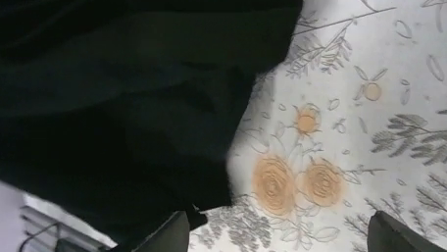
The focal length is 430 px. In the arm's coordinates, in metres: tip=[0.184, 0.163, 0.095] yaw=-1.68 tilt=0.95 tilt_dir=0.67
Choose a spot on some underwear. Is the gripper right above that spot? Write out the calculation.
Underwear: at (94, 80)
Spot straight below the gripper: (406, 166)
Error right in the image ≈ -0.095 m
Error up in the image ≈ 0.044 m
Image right, in the arm's axes = (cos(yaw), sin(yaw)) = (cos(-1.68), sin(-1.68)) = (-0.109, -0.994)
Image up, in the arm's axes = (-sin(yaw), cos(yaw)) = (0.994, -0.109)
Move = error right × image right + error up × image up = -0.095 × (-0.109, -0.994) + 0.044 × (0.994, -0.109) = (0.054, 0.090) m
Target = tip + move = (0.184, 0.163) + (0.054, 0.090) = (0.238, 0.253) m
Length of the move = √(0.054² + 0.090²) = 0.105 m
Lined up (within 0.02 m)? 0.105 ≥ 0.02, so no
